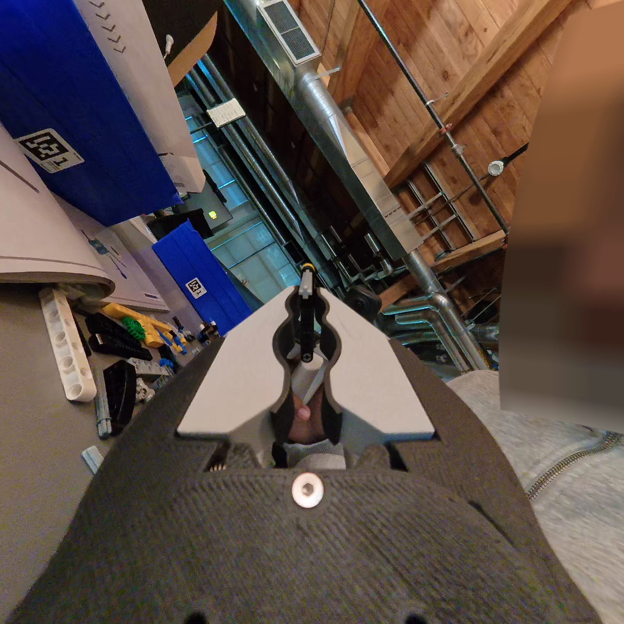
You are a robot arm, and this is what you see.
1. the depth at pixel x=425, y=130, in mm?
2423 millimetres.
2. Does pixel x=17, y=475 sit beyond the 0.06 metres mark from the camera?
Yes.
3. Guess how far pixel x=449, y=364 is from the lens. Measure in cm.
347.5 centimetres.
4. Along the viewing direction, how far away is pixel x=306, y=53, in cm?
264.4 centimetres.
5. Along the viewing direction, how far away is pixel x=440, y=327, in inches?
116.8 inches.
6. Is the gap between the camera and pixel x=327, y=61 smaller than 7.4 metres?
Yes.
